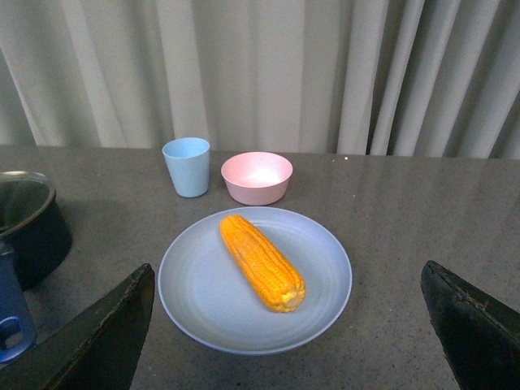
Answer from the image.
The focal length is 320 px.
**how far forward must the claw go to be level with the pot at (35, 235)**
23.4 cm ahead.

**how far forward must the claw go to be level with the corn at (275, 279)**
17.6 cm ahead.

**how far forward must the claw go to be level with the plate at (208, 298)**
19.0 cm ahead.

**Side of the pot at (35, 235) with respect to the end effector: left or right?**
Should be left.

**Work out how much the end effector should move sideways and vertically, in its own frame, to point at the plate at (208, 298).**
The gripper should go 6.8 cm to the left and 21.8 cm down.

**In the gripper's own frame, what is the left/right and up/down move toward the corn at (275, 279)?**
To line the gripper up with the corn at (275, 279) in its own frame, it should move 0.7 cm to the right and 17.4 cm down.

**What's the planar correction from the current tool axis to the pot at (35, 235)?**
In the gripper's own frame, pointing the fingers straight at the pot at (35, 235) calls for a shift of 27.8 cm to the left and 16.1 cm down.

